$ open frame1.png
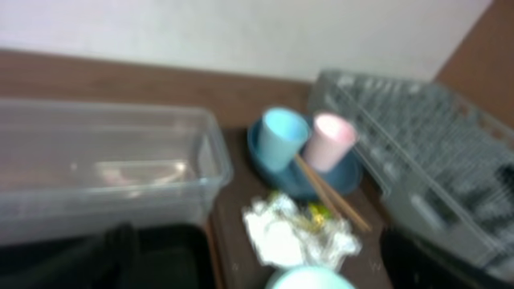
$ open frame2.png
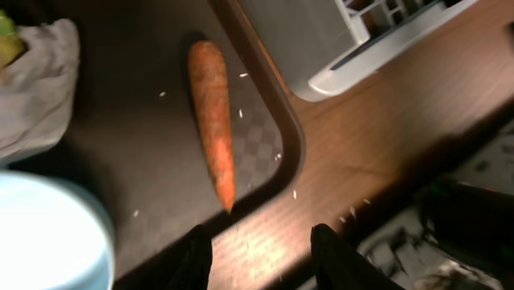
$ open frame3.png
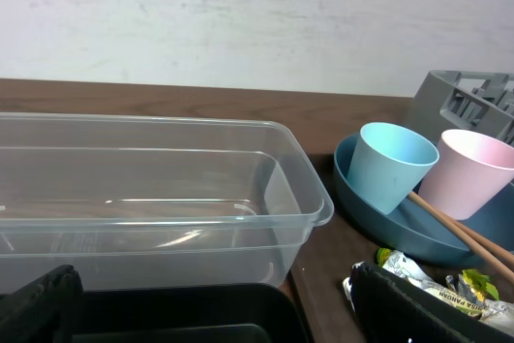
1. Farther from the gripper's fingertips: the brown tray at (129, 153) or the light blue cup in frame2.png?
the light blue cup
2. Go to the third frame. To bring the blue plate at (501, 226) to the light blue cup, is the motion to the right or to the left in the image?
left
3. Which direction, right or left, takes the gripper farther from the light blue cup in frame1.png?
left
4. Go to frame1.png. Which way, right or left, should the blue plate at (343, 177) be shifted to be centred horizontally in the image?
left
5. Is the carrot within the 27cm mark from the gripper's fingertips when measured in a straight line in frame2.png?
yep
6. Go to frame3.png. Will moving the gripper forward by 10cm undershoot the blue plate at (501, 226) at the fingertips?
yep
